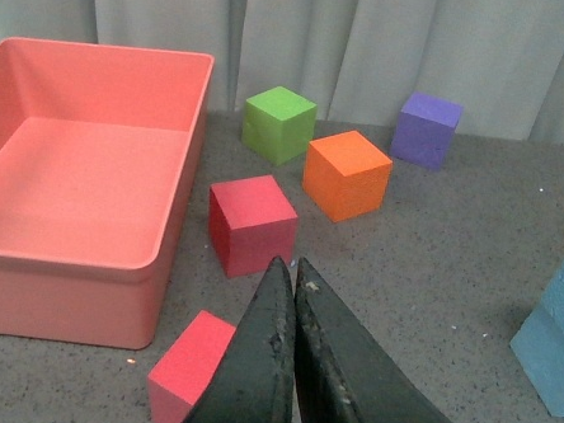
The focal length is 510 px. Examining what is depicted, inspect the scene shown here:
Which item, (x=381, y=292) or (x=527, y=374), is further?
(x=381, y=292)

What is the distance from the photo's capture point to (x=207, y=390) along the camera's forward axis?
0.067m

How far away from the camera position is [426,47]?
61.8 centimetres

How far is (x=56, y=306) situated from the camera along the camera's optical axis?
1.085 ft

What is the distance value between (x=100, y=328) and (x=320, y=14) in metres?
0.436

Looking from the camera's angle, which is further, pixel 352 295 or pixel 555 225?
pixel 555 225

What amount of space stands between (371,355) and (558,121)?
2.335ft

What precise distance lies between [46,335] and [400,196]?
0.379m

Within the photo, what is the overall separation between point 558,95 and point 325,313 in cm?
69.4

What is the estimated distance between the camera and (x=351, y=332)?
0.079 metres

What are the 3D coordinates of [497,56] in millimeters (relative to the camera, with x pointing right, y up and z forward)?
(253, 183, 610)

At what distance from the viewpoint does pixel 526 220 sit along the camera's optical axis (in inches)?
22.04

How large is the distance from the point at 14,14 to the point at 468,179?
57.8 cm

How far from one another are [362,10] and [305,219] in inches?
9.76

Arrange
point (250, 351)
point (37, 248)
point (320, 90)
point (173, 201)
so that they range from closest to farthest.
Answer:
point (250, 351) → point (173, 201) → point (37, 248) → point (320, 90)

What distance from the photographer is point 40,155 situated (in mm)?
539

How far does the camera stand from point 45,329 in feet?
1.159

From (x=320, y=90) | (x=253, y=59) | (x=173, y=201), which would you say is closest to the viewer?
(x=173, y=201)

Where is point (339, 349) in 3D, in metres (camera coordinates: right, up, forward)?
(0.008, -0.020, 0.075)

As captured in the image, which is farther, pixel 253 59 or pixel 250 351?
pixel 253 59

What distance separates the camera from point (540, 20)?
0.579m

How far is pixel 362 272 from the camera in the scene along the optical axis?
1.528 ft

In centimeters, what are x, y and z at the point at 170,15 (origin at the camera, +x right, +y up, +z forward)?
(-13.3, 23.5, 58.8)
